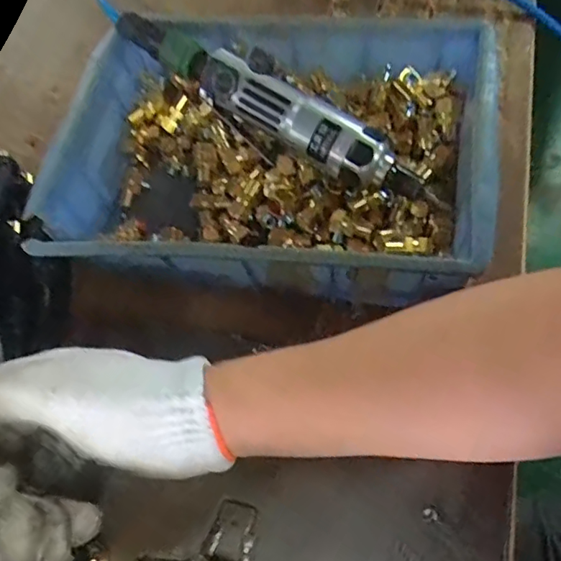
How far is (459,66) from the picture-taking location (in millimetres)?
390

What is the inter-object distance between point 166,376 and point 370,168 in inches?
7.69

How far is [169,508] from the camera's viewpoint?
1.059 feet

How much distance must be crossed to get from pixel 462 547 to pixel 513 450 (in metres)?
0.074

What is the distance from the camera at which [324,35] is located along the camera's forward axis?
0.404 metres

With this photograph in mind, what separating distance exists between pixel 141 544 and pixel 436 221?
0.280 m

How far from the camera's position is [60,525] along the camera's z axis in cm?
25.9

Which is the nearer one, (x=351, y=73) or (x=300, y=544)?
(x=300, y=544)

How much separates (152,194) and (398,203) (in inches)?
7.87

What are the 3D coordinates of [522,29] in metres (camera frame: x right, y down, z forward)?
(0.216, -0.224, 0.480)

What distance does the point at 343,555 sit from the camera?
30.5cm

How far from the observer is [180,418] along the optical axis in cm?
25.9

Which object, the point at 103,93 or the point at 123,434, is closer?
the point at 123,434

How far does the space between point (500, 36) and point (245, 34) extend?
24.6 centimetres

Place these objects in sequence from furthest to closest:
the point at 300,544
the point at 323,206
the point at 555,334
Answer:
the point at 323,206 > the point at 300,544 > the point at 555,334

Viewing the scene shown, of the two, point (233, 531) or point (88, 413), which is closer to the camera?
point (88, 413)

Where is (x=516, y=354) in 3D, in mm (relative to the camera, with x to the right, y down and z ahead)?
(109, 34, 243)

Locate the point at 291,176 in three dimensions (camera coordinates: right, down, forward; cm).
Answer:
(0.9, -8.0, 41.4)

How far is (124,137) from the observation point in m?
0.437

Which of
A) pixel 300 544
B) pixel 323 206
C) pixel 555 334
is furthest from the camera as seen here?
pixel 323 206

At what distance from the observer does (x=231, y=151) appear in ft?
1.385

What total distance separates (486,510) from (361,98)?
1.023 ft

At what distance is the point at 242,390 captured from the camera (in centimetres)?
25.3
